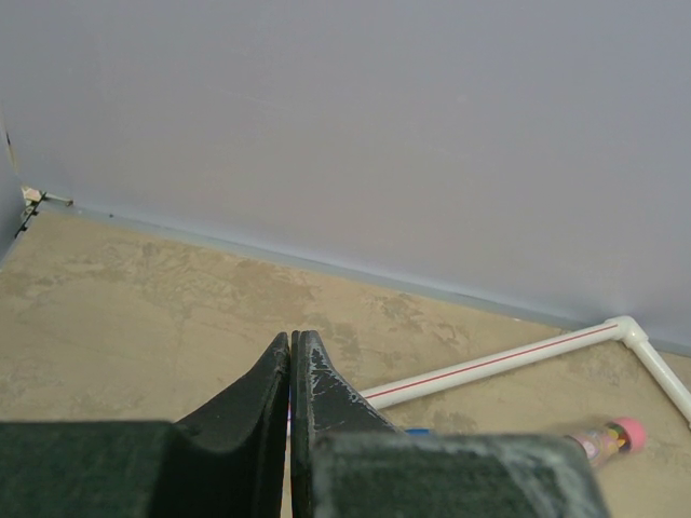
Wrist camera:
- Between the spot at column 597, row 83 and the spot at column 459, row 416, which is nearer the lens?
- the spot at column 597, row 83
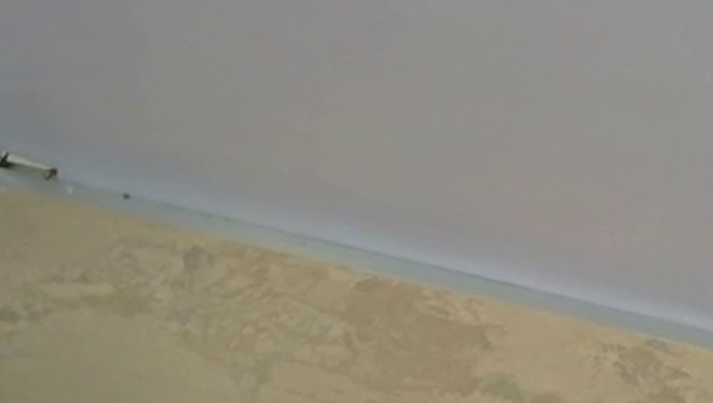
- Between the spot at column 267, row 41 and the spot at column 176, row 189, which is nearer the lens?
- the spot at column 267, row 41
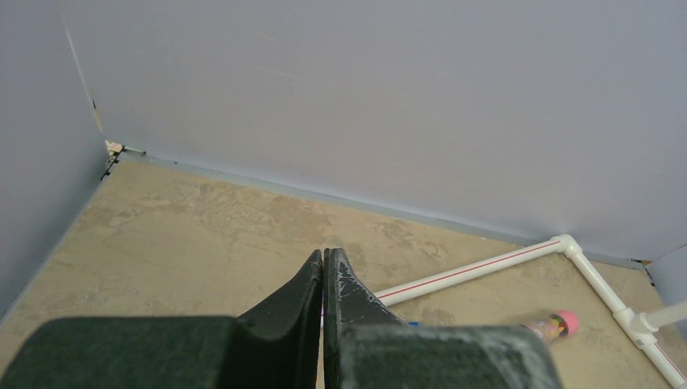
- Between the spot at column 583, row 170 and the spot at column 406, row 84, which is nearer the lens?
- the spot at column 406, row 84
